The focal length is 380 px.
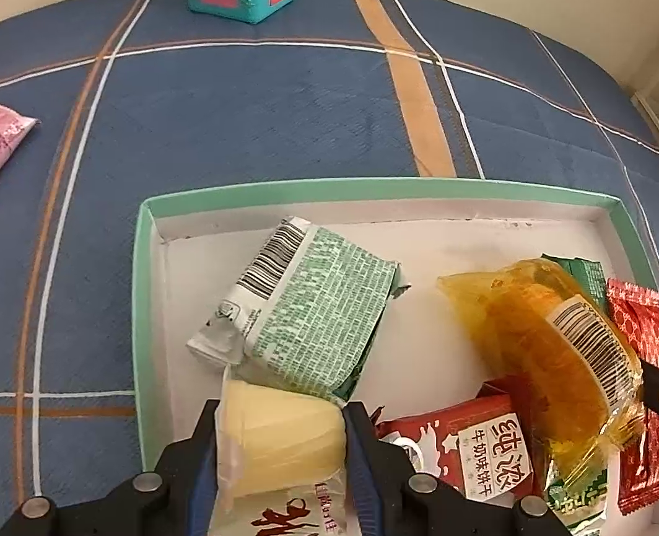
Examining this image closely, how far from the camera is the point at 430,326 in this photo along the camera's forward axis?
0.17 m

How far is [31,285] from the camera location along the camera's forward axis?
0.14 meters

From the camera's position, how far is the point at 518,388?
132 mm

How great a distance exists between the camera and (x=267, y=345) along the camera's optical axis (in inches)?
4.75

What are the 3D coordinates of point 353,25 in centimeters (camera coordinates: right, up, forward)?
(2.6, 20.0, 26.7)

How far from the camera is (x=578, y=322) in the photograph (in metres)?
0.12

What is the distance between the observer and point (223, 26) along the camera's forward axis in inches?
9.46

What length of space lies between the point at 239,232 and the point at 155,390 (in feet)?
0.26

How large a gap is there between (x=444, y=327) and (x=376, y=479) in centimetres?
10.3

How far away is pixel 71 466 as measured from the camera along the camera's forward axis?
113 mm

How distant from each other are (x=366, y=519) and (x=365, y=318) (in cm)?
7.1

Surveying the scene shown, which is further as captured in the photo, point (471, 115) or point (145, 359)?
point (471, 115)

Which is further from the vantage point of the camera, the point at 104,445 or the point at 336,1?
the point at 336,1

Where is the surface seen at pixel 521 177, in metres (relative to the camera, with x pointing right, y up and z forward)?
(0.129, 0.062, 0.227)

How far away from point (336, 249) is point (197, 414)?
0.08 metres

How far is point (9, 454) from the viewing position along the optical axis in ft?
0.35

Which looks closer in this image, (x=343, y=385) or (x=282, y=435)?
(x=282, y=435)

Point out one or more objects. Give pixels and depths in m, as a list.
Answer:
- orange bread packet [546,344]: 0.125 m
- green-and-white packet [309,321]: 0.128 m
- pale yellow wrapped snack [279,447]: 0.094 m
- blue plaid cloth [243,121]: 0.197 m
- red biscuit packet [471,443]: 0.123 m
